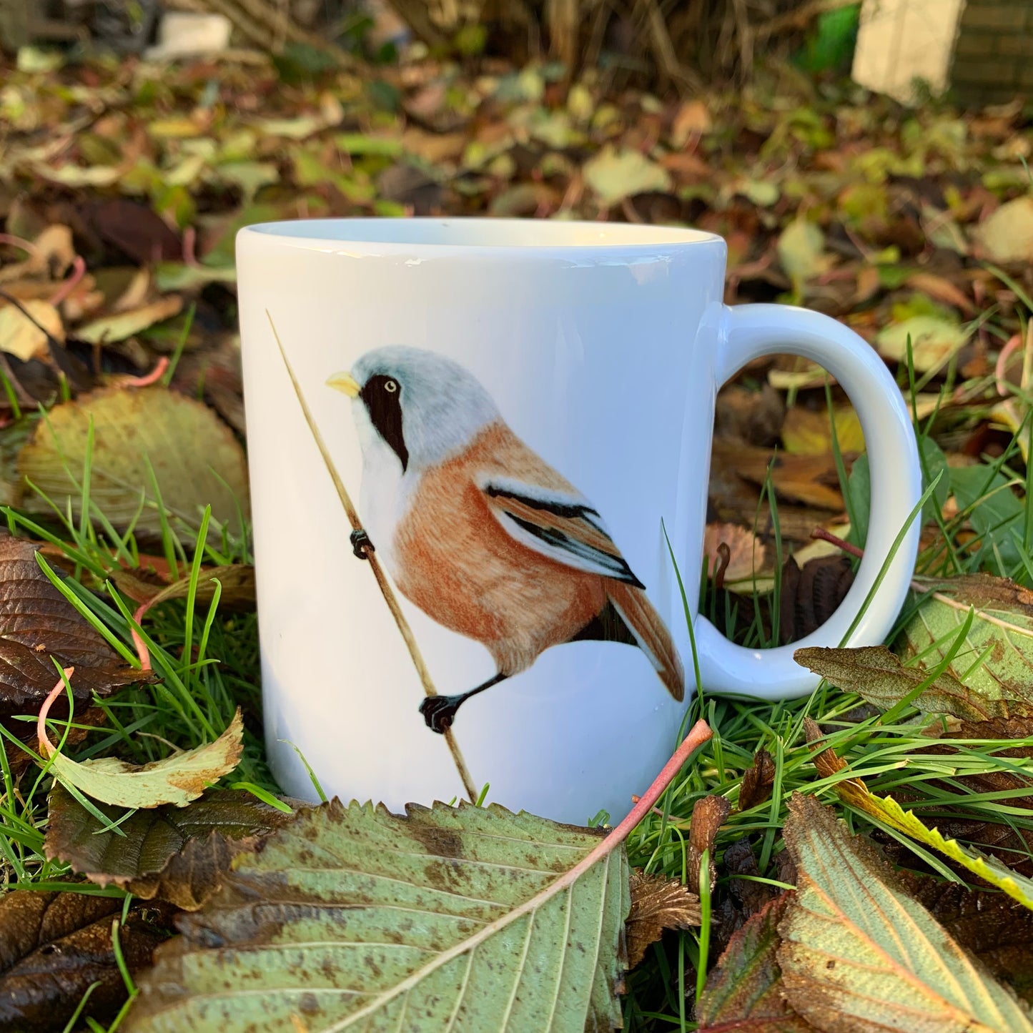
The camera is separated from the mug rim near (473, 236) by 0.29 m.
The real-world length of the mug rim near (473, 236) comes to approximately 0.09 m.
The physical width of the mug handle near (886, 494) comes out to 0.04 m.
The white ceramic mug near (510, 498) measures 0.10 m across.
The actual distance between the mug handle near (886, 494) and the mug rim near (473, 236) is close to 0.09 m.
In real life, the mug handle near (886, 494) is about 0.06 m long.
